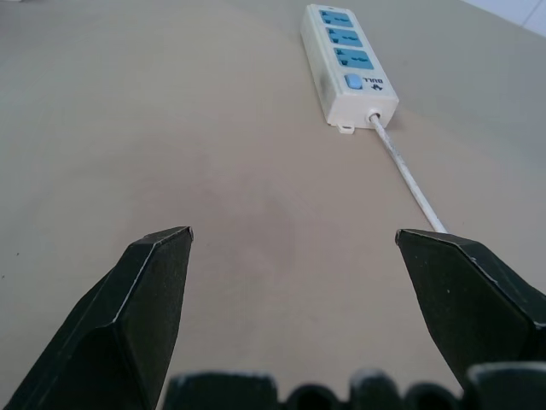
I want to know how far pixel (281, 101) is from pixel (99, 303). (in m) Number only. 0.28
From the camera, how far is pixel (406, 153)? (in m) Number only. 0.30
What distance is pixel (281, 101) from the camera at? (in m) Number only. 0.32
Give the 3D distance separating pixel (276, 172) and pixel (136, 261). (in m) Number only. 0.20
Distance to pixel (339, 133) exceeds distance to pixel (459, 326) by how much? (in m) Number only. 0.23
